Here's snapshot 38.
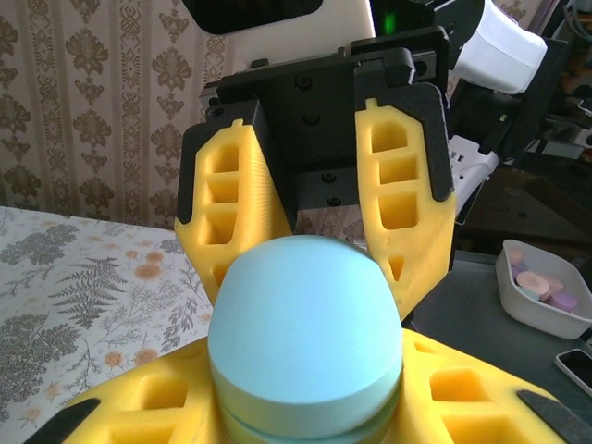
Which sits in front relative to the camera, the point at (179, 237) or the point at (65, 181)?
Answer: The point at (179, 237).
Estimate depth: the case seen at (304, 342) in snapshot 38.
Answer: 0.067 metres.
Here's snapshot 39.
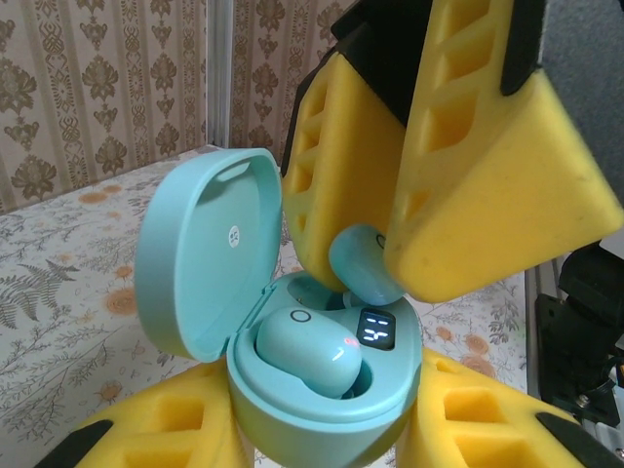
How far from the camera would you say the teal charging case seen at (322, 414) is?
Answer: 0.061 metres.
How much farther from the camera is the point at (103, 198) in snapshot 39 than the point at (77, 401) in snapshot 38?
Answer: 0.552 metres.
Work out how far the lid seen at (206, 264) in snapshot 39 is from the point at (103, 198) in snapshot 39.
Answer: 0.630 metres.
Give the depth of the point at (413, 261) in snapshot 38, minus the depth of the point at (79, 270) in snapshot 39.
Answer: -0.368 metres.
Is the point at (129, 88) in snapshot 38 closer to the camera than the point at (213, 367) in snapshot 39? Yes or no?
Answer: No.
